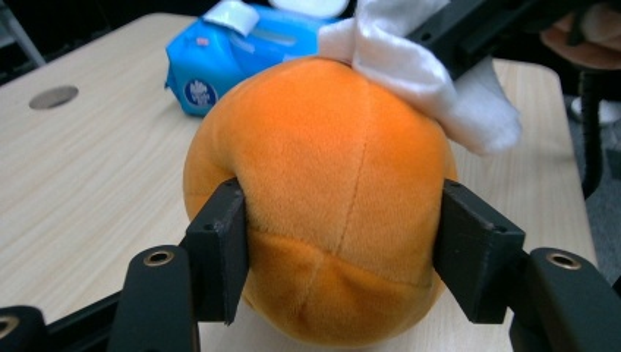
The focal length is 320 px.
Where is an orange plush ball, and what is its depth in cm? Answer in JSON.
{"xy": [337, 157], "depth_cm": 7.9}
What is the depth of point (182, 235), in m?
0.22
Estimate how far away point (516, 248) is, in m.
0.07
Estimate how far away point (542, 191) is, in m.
0.24
